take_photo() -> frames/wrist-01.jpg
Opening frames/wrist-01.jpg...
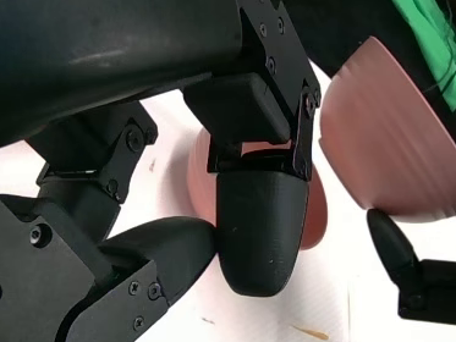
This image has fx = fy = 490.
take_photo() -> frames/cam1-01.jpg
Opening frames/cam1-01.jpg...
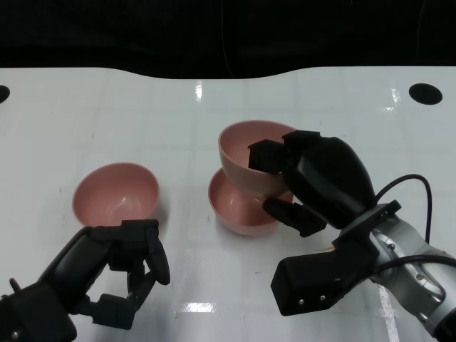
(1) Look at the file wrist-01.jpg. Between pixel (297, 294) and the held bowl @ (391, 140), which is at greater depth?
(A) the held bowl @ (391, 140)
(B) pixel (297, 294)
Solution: (B) pixel (297, 294)
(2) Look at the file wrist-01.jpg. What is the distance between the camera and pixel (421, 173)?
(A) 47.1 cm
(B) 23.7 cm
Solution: (B) 23.7 cm
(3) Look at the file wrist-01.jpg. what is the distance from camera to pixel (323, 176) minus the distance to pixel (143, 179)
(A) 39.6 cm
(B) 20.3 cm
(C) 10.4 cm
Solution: (B) 20.3 cm
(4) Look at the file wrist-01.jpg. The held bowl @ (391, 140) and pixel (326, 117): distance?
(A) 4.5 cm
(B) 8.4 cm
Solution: (A) 4.5 cm
